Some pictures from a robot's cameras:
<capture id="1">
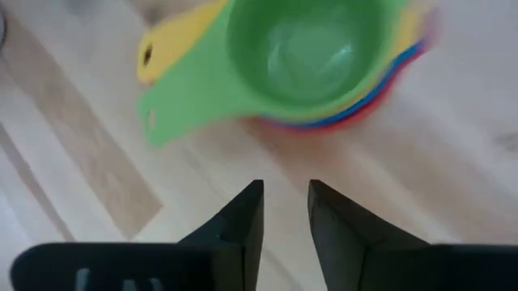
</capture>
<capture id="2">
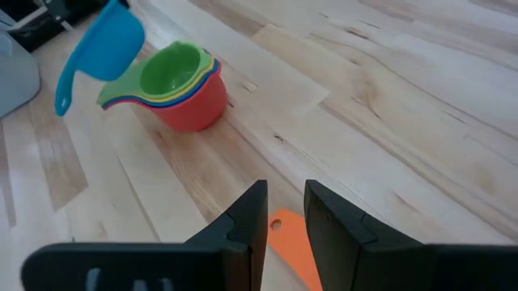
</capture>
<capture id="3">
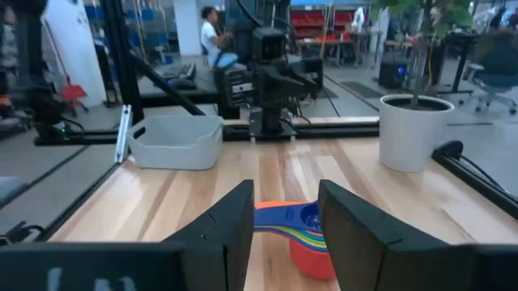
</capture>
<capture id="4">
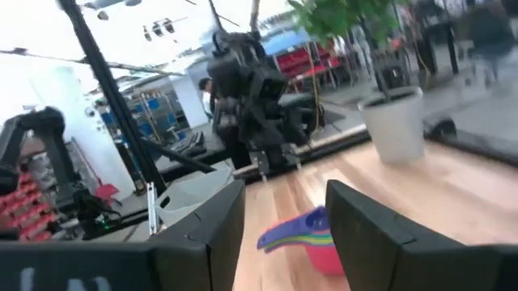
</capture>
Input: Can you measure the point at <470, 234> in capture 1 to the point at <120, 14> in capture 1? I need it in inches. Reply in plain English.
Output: I get 11.4 in.
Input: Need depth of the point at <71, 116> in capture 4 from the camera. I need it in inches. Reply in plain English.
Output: The point at <71, 116> in capture 4 sits about 149.8 in away.
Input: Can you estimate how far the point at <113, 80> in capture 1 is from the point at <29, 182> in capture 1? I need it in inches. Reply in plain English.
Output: Close to 5.2 in.
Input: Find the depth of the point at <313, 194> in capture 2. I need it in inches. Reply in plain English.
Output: It's 3.5 in away.
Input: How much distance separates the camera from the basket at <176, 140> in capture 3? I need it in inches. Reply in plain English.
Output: The basket at <176, 140> in capture 3 sits about 26.4 in away.
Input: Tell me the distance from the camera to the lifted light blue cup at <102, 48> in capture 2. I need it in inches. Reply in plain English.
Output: Roughly 7.8 in.
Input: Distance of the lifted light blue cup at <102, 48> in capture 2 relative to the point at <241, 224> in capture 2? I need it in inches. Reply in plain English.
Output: roughly 7.9 in
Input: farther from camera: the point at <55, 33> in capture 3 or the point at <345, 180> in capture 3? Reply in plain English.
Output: My answer is the point at <55, 33> in capture 3.
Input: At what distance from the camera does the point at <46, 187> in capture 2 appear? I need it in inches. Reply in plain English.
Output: It's 12.3 in away.
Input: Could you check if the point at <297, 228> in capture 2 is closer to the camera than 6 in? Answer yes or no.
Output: No.
